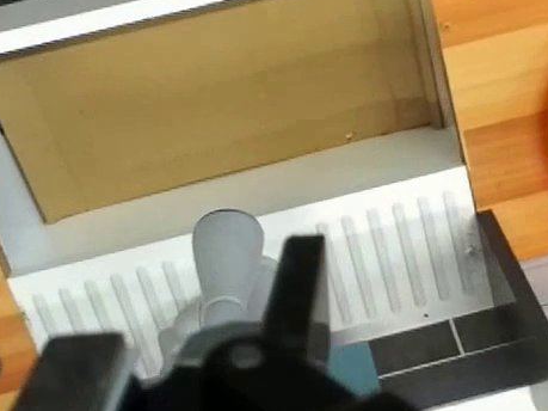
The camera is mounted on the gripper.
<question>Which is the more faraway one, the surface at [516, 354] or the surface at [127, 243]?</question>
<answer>surface at [127, 243]</answer>
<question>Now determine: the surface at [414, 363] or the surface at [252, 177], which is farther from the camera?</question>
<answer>surface at [252, 177]</answer>
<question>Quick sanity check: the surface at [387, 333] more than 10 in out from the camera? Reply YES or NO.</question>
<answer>YES</answer>
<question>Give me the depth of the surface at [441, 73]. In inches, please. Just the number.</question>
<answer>23.3</answer>
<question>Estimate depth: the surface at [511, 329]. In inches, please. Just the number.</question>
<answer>21.7</answer>
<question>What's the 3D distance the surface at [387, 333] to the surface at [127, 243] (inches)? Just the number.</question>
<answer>7.7</answer>
